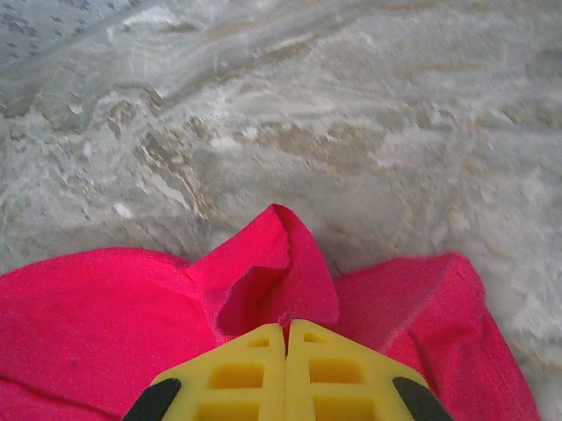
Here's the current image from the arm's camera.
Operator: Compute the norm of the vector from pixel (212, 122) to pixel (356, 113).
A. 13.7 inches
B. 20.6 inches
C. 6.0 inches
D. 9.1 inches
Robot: C
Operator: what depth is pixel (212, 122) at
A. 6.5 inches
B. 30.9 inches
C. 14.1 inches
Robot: C
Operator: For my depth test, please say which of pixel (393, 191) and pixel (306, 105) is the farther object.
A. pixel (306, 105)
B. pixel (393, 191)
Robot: A
